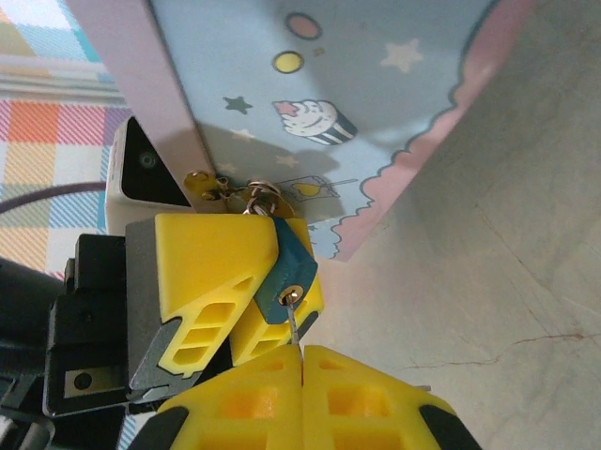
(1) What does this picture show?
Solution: It shows yellow gripper fingers around a blue padlock with a key in it, next to a pastel box with cartoon decorations.
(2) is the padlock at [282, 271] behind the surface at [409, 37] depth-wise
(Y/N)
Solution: Y
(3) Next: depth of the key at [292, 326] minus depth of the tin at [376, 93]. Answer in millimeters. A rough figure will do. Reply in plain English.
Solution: Just about 38 mm.
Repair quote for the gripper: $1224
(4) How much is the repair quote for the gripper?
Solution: The repair quote is $1224.
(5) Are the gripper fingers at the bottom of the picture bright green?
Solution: No, the gripper fingers at the bottom are yellow.
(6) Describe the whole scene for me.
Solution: Yellow robot gripper fingers are working at a small blue padlock, with a thin metal key in its keyhole. The padlock hangs by a pale blue and pink box decorated with stars and a cupcake. A checked cloth is on the left and a pale, marble-like surface with a thin reddish line is on the right.
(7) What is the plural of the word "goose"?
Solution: Geese
